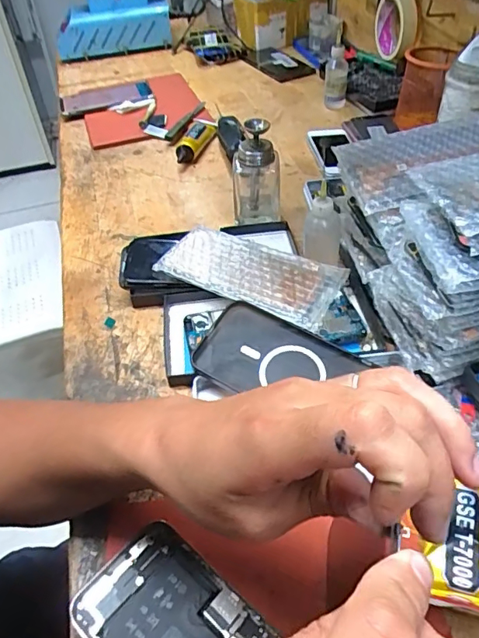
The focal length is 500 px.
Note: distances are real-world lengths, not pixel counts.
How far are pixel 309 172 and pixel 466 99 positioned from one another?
20.1 centimetres

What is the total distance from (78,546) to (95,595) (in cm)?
3.9

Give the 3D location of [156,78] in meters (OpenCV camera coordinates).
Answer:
(-0.149, -0.431, 0.873)

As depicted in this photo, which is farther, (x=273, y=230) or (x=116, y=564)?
(x=273, y=230)

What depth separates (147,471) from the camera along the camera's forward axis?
24.7 cm

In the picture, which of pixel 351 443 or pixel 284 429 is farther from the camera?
pixel 284 429

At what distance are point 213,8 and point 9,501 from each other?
40.39 inches

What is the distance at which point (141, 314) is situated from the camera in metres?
0.49

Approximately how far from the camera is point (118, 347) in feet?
1.51

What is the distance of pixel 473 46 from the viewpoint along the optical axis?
0.55 meters

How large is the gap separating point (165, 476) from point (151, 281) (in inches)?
10.93

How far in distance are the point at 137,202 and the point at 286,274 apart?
0.826 feet

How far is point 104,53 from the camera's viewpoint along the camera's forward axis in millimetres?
962

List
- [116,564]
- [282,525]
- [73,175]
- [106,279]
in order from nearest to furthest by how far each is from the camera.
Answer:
[282,525]
[116,564]
[106,279]
[73,175]

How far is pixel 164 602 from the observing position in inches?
11.92

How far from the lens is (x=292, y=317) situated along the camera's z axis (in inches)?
17.36

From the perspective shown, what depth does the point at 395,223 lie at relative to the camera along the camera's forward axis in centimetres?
39.2

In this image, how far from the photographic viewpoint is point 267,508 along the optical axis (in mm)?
210

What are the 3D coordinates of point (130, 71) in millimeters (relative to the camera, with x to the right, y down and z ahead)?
(-203, -463, 908)

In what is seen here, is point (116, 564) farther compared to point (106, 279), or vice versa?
point (106, 279)

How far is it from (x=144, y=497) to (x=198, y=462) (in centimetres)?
15.7

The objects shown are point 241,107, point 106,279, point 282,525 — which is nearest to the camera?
point 282,525

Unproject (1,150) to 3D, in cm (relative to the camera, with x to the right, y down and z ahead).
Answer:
(-87.6, -62.3, 178.6)
